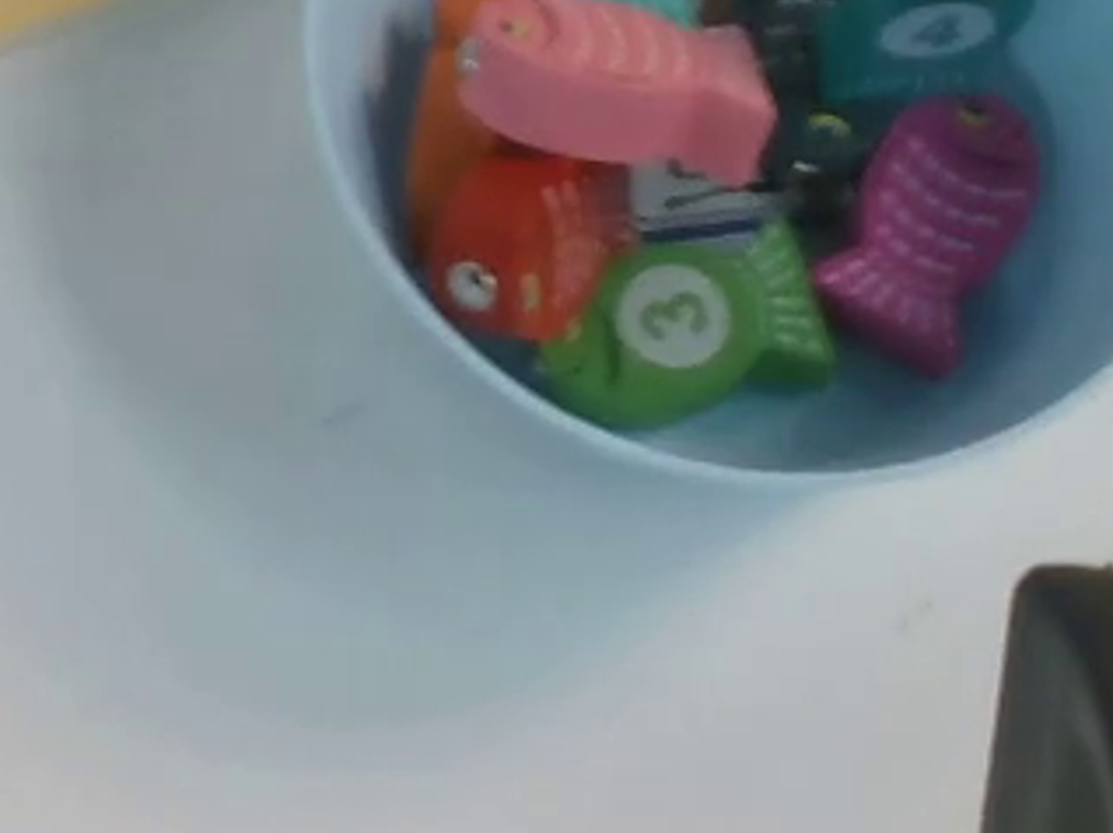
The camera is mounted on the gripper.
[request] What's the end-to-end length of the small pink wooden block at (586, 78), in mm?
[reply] 43 millimetres
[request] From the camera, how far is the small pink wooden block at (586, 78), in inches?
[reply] 10.7 inches
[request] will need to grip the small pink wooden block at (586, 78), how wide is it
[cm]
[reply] 2.1 centimetres
